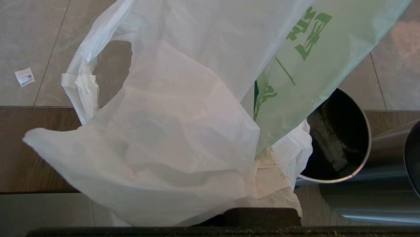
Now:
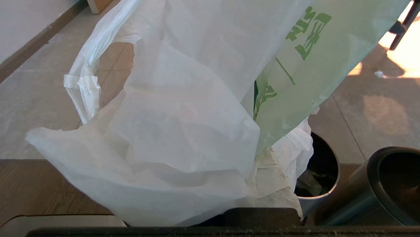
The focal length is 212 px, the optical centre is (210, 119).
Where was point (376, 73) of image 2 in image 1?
out of view
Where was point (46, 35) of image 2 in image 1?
out of view
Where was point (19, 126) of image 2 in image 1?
out of view
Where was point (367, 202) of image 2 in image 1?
[393, 176]
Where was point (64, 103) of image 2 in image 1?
[26, 31]
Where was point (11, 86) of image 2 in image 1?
out of view
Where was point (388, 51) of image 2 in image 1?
out of view
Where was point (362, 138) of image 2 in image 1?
[386, 79]
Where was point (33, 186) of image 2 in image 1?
[13, 136]
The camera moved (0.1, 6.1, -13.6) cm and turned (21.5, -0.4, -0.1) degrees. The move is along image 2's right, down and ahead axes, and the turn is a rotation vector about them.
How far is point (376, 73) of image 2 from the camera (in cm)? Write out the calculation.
Same point in image 1: out of view, so can't triangulate
Depth by eye ≈ 120.3 cm
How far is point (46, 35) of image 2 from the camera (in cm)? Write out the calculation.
Same point in image 1: out of view, so can't triangulate
Depth by eye ≈ 149.2 cm
